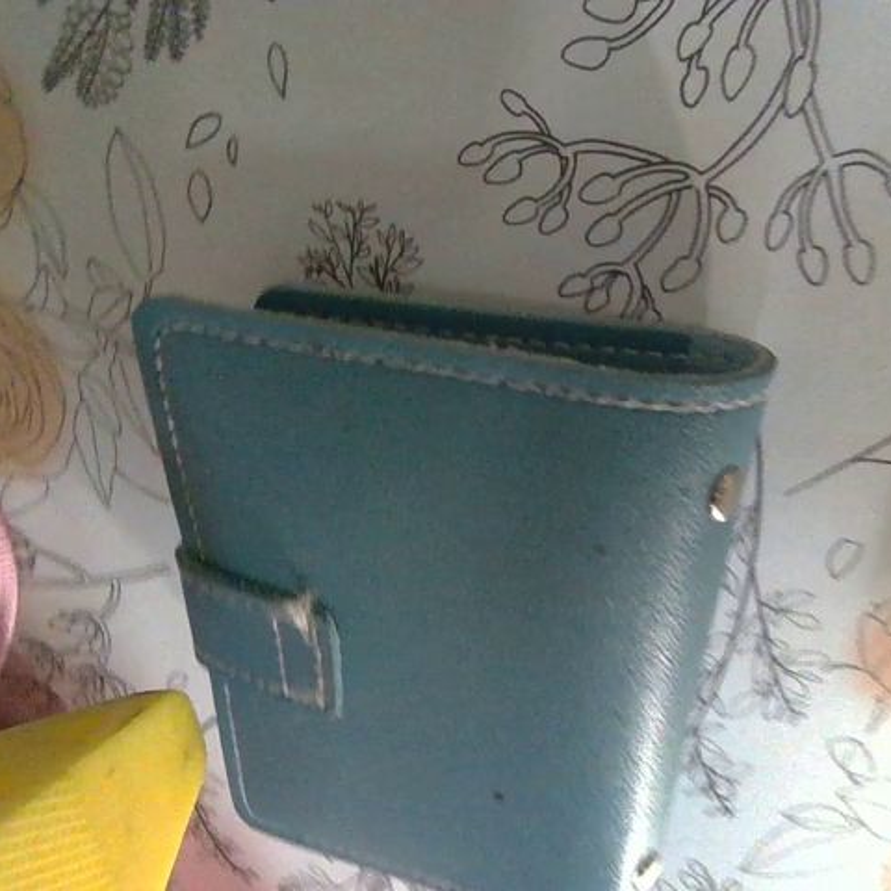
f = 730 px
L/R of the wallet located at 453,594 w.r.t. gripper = Left
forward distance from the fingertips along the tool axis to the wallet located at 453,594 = 1 cm
